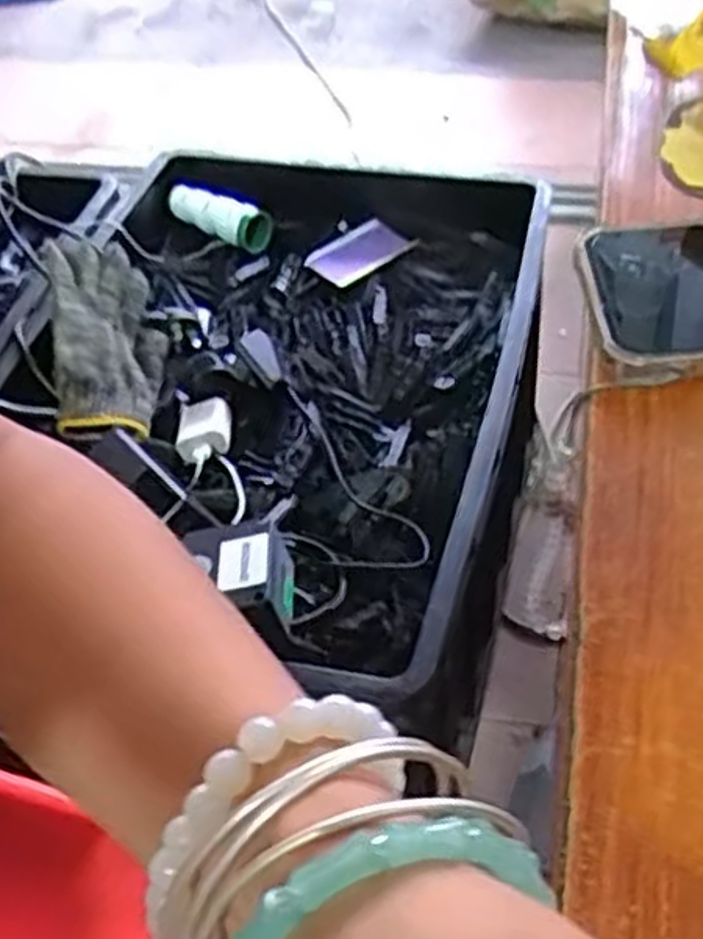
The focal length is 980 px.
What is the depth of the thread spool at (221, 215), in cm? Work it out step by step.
Endpoints: (167, 197), (271, 238)
Real span ≈ 11.6 cm
Span in pixels = √((271 - 167)² + (238 - 197)²) = 112 px
Distance from the camera = focal length · real span / span in pixels = 980 · 11.6 / 112 = 101.5 cm
